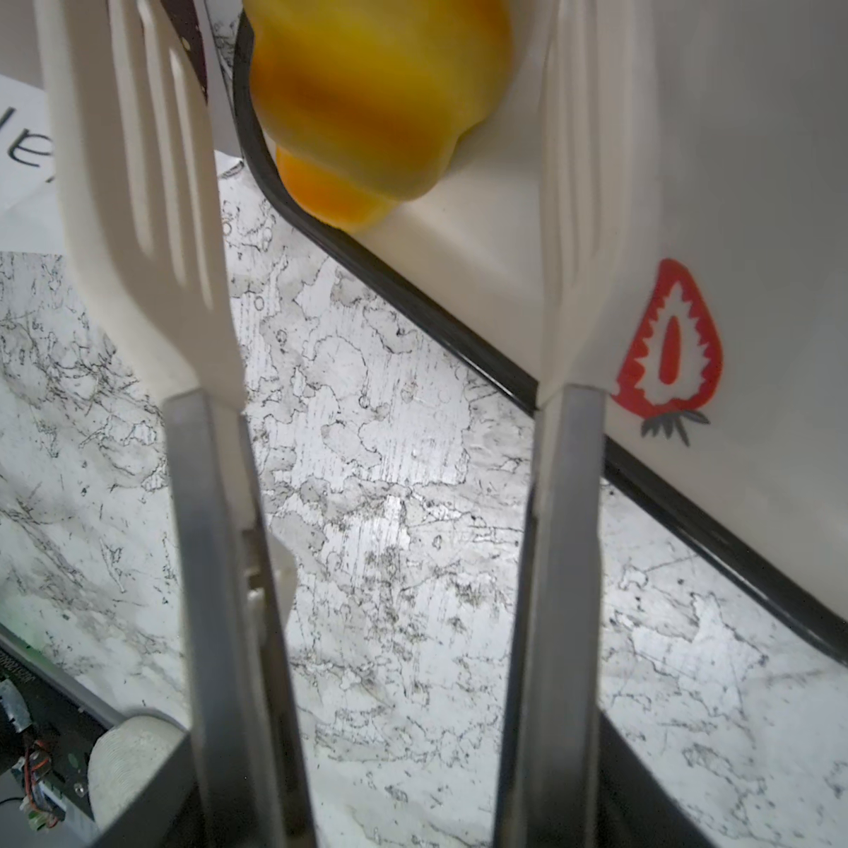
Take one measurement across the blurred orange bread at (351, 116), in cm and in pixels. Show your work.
Physical size ≈ 6.0 cm
Opposite edges: (258, 116), (487, 116)
Apparent size = 487 - 258 = 229 px
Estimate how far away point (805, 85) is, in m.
0.108
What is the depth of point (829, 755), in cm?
13.4
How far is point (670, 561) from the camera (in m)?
0.142
